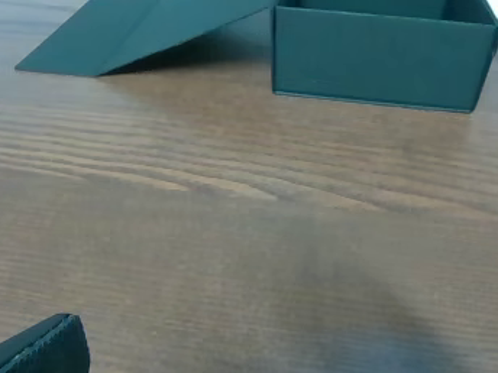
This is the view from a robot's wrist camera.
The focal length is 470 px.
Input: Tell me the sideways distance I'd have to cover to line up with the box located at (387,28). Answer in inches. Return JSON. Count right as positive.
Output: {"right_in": 2.8}
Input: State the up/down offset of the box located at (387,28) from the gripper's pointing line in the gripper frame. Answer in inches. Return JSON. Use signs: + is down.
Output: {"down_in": -0.5}
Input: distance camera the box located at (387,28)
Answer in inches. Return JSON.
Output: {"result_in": 14.7}
